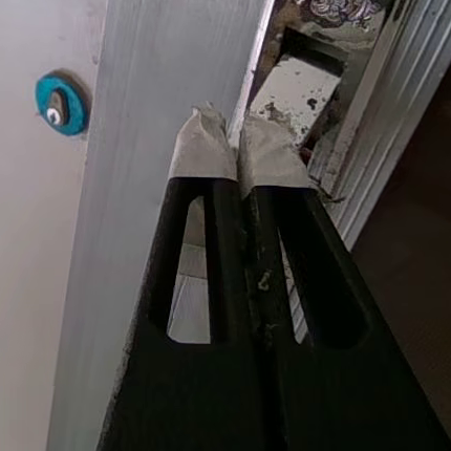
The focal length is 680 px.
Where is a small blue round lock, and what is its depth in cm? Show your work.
Position in the image: (59, 94)
Edges: (51, 72), (70, 134)
Span in the image = sqrt((70 - 51)^2 + (134 - 72)^2) = 65 px
True span ≈ 5.0 cm
Depth = focal length * true span / span in the image = 680 * 5.0 / 65 = 52.3 cm
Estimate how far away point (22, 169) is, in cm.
58.9
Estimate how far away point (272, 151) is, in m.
0.119
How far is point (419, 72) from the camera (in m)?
0.142
